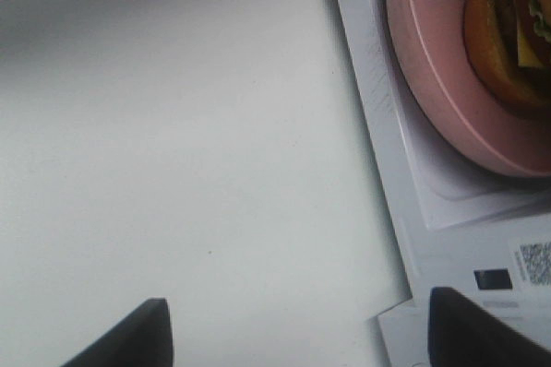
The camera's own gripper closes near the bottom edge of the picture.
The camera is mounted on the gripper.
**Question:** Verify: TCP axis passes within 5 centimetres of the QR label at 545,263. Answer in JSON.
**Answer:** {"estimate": false}

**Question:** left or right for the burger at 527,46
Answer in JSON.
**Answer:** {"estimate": "right"}

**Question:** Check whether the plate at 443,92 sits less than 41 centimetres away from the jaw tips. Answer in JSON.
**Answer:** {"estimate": true}

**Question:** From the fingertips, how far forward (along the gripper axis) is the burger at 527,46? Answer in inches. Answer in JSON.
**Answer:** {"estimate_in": 8.6}

